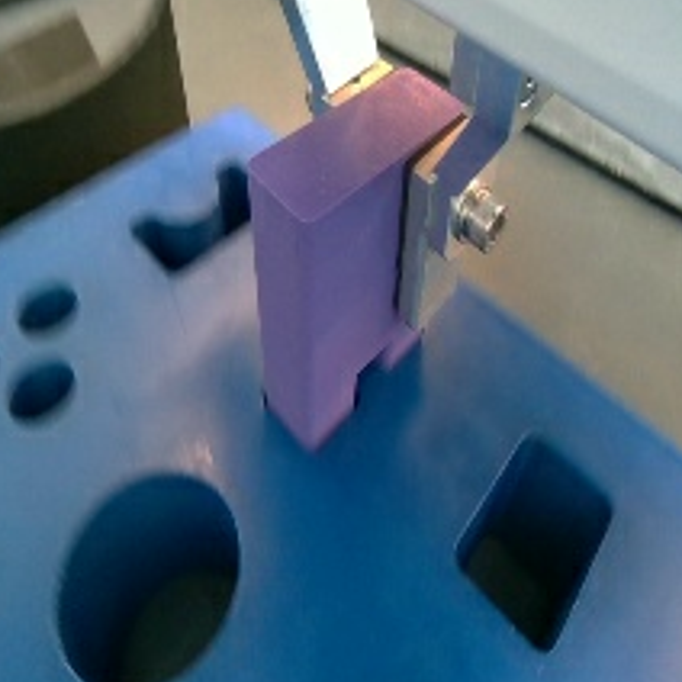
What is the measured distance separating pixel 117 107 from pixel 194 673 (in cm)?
20.4

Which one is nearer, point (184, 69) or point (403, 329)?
point (403, 329)

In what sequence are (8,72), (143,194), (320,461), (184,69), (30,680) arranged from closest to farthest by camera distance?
1. (30,680)
2. (320,461)
3. (143,194)
4. (8,72)
5. (184,69)

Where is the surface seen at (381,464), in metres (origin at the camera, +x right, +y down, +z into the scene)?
(0.011, 0.026, 0.139)

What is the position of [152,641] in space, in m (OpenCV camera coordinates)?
(-0.057, 0.068, 0.151)

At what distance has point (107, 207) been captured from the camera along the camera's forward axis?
7.57 inches

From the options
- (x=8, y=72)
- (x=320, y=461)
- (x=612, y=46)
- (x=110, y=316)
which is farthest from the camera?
(x=8, y=72)

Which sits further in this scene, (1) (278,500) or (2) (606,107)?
(1) (278,500)

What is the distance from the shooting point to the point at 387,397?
0.15m

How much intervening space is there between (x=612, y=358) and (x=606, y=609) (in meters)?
0.13

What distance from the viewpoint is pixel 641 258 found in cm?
26.6

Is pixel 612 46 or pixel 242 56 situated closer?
pixel 612 46

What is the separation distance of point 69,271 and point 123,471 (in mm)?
67

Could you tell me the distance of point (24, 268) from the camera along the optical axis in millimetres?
173

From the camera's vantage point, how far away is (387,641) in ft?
0.37

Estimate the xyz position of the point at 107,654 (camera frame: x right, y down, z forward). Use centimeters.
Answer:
(-6.5, 6.6, 13.9)

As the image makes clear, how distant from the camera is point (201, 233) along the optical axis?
0.20 m

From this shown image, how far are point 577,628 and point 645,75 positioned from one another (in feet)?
0.32

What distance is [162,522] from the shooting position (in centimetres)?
14.9

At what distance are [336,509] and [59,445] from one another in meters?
0.08

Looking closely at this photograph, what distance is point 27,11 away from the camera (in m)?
0.39

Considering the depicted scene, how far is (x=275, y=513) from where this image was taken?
0.13m

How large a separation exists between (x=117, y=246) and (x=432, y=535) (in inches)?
5.18
